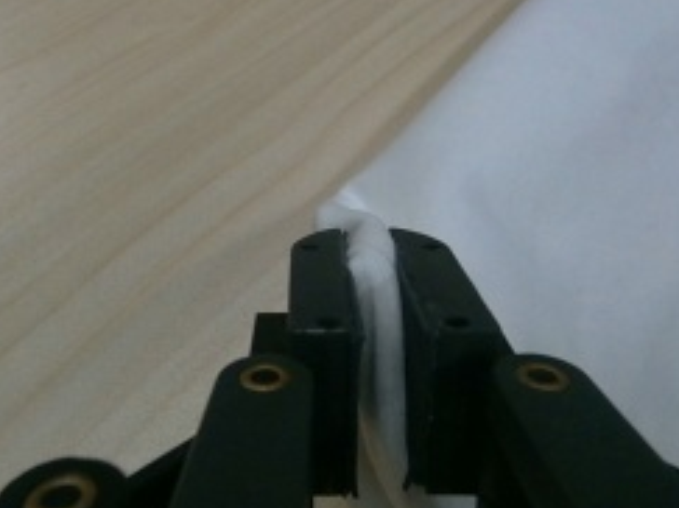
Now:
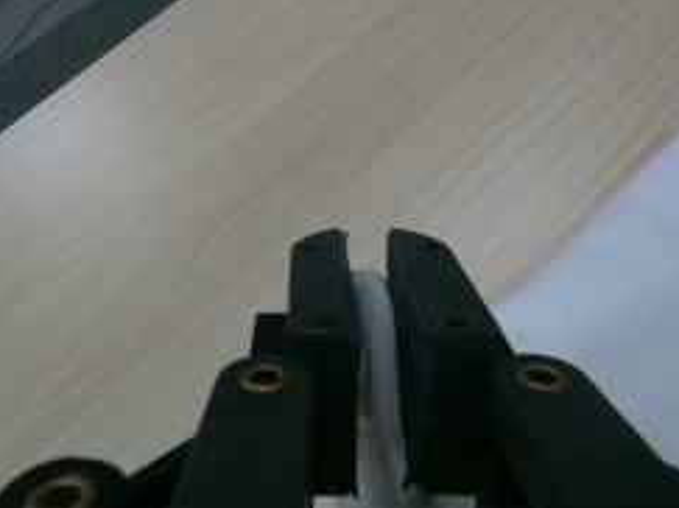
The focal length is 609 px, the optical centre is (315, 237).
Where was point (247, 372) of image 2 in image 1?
on the gripper
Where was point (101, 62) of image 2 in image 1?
out of view
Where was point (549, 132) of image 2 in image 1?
[480, 14]
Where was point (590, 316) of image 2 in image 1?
[549, 282]
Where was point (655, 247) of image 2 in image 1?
[642, 178]
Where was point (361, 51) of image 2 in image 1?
out of view
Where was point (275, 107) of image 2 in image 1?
out of view
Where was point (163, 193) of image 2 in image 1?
out of view
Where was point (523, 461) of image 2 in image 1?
on the gripper
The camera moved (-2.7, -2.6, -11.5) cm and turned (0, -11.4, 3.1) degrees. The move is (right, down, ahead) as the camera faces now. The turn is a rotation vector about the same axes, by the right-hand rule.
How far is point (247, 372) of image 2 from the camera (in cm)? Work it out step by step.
Match in image 1: it moves with the camera, so can't triangulate
Depth by eye ≈ 7.5 cm
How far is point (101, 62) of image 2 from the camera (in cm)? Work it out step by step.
Match in image 1: out of view, so can't triangulate
Depth by eye ≈ 38.2 cm
